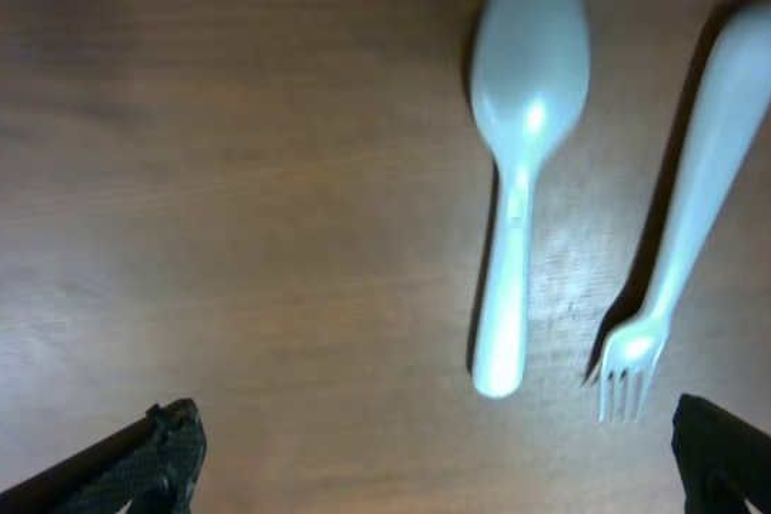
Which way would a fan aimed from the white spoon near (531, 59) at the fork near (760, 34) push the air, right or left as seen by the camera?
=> right
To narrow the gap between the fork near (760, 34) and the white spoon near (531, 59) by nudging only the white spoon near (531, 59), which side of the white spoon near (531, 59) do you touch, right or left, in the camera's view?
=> left
